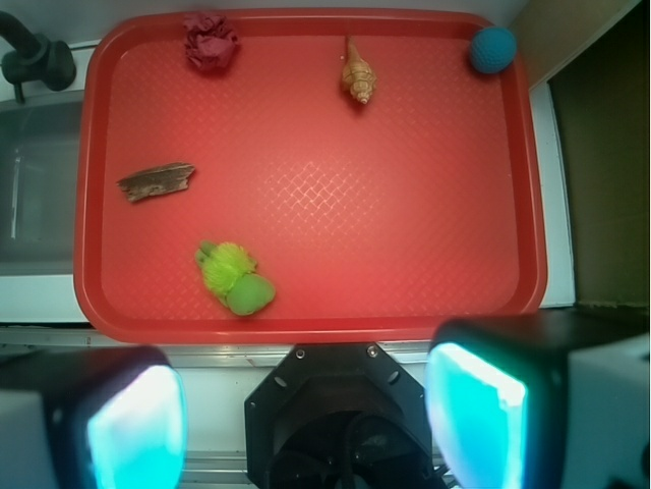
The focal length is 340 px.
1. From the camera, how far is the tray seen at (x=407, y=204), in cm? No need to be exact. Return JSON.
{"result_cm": 31}
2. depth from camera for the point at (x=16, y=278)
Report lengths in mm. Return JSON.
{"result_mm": 312}
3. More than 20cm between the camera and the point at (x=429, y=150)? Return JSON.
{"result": true}
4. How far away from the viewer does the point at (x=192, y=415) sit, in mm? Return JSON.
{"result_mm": 298}
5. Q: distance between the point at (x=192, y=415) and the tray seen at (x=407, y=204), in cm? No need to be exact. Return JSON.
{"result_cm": 28}
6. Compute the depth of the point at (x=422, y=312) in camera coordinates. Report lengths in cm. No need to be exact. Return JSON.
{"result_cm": 31}
